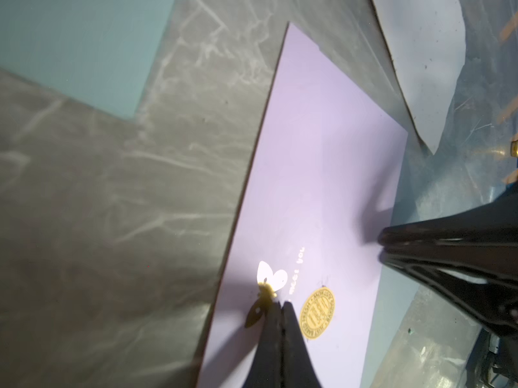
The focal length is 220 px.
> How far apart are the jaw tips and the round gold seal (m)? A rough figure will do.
0.03 meters
